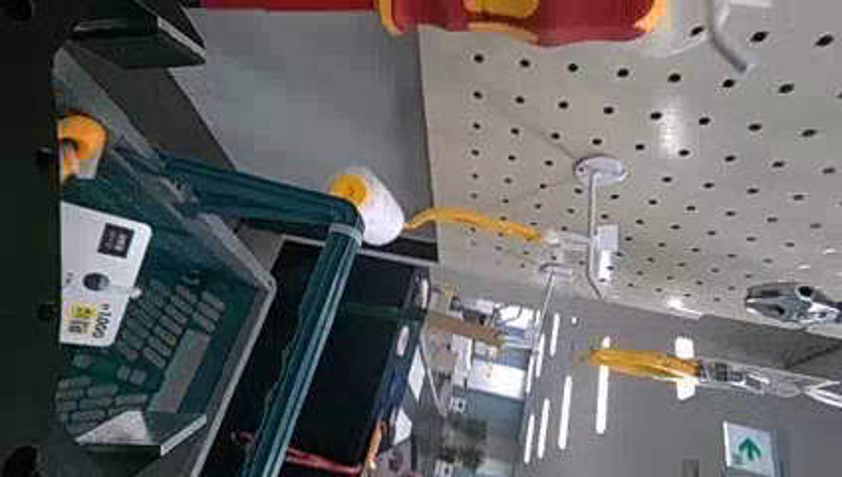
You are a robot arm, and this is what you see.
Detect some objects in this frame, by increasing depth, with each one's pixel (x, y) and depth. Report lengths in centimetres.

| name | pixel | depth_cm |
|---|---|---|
| orange round object | [82, 140] | 18.8 |
| white card | [102, 253] | 20.5 |
| white yellow roll | [384, 219] | 31.2 |
| teal plastic basket | [169, 352] | 34.3 |
| yellow handled tool | [648, 364] | 40.9 |
| green exit sign | [749, 450] | 231.7 |

